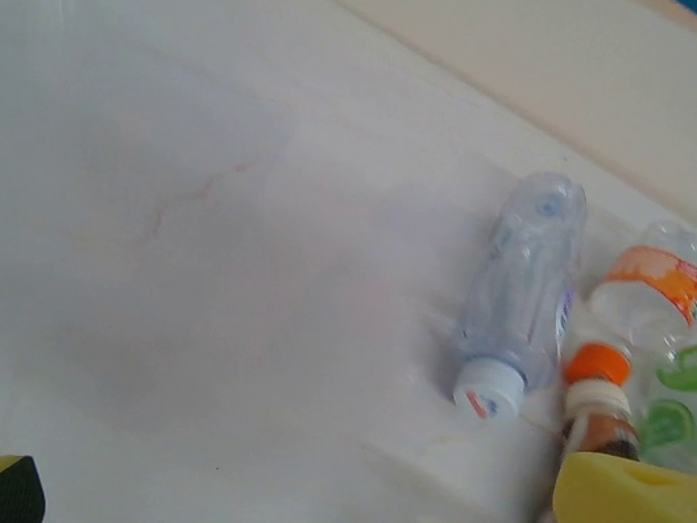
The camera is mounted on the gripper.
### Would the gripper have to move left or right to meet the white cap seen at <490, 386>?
Right

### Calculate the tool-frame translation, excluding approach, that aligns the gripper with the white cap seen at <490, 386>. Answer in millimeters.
95 millimeters to the right; 79 millimeters down

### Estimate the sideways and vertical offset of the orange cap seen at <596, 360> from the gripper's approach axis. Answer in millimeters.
180 millimeters to the right; 99 millimeters down

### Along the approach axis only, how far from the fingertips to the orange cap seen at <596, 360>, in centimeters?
18.8 centimeters

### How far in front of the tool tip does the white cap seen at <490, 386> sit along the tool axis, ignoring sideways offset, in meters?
0.136 meters

